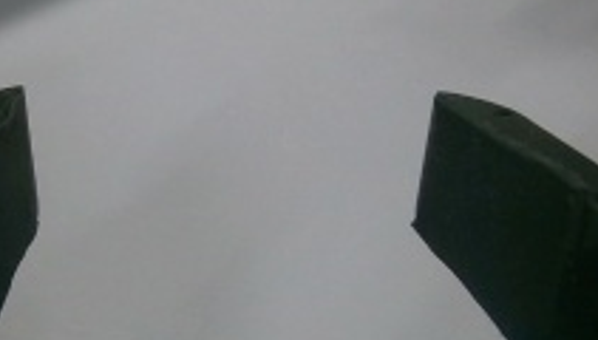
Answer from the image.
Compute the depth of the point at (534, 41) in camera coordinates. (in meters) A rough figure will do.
0.29 m
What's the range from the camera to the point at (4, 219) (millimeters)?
88 mm
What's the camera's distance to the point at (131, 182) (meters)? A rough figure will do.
0.20 m
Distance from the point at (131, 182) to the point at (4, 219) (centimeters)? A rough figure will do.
11 cm
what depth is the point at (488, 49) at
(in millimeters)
282 mm
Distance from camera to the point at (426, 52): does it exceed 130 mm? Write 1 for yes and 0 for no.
1
